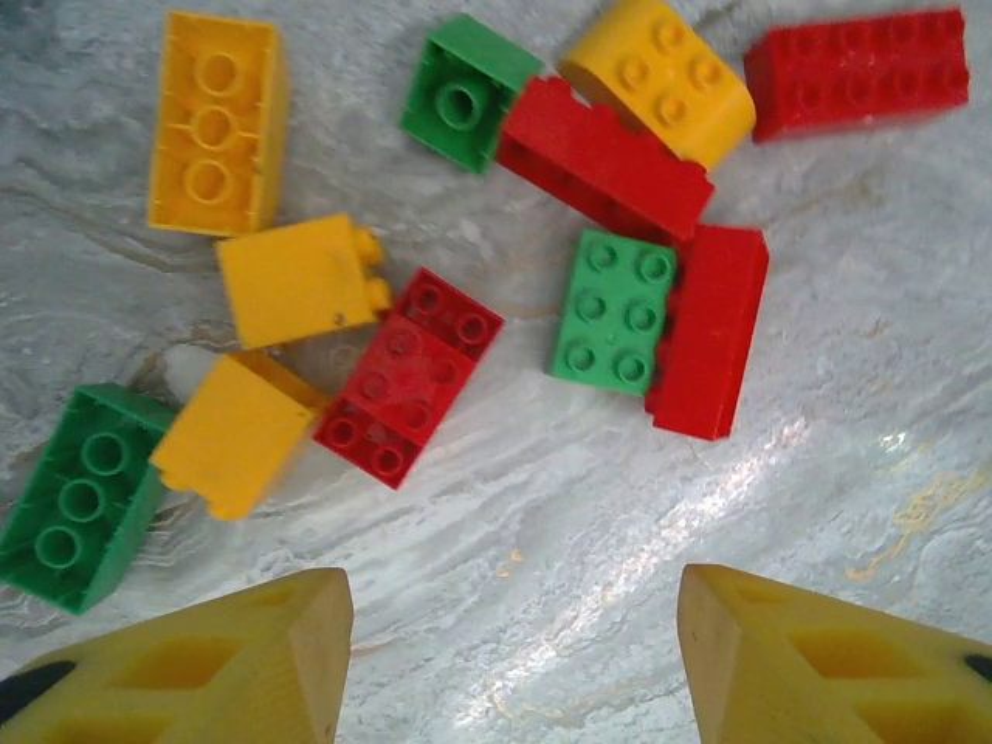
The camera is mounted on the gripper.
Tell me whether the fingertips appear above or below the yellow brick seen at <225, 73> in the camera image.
below
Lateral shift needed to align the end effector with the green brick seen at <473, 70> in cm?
left 1.2 cm
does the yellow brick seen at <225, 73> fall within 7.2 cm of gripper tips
no
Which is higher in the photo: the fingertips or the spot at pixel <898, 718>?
the fingertips
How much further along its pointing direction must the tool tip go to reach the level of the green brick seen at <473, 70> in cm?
approximately 14.0 cm
